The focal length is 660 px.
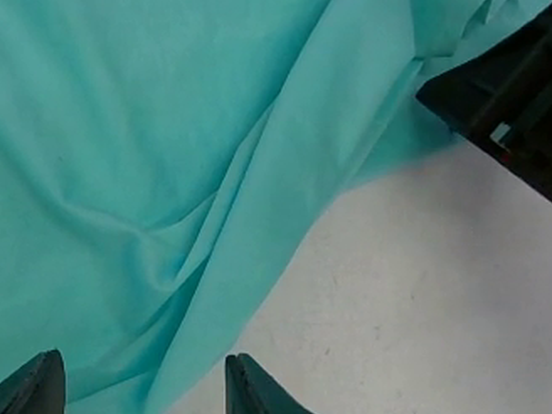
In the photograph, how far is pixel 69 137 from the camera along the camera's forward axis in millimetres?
302

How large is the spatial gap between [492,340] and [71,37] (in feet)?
1.00

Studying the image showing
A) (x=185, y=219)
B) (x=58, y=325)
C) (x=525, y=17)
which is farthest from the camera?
(x=525, y=17)

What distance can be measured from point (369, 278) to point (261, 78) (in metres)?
0.13

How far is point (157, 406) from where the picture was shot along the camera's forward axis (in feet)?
0.97

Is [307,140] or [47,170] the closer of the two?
[47,170]

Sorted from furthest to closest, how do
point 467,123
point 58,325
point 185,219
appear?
point 467,123
point 185,219
point 58,325

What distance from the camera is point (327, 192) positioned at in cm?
37.8

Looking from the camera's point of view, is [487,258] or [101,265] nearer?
[101,265]

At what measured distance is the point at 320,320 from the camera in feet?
1.18

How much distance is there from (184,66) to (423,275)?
18.5cm

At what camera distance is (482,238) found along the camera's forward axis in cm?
44.1

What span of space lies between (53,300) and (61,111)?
0.287 ft

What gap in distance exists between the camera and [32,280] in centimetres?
27.8

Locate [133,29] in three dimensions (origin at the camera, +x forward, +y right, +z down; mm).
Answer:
(332, -71, -88)

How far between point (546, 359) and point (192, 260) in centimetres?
26.4

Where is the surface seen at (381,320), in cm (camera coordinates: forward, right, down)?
(38.3, 5.8, 6.4)

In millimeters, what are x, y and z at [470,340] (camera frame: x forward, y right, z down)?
(419, 117, 82)

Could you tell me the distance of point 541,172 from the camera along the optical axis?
35.3 centimetres

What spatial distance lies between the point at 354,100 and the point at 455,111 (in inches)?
2.16

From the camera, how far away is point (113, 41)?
0.32 meters

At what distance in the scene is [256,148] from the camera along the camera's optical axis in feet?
1.18

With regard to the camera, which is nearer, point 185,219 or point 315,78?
point 185,219
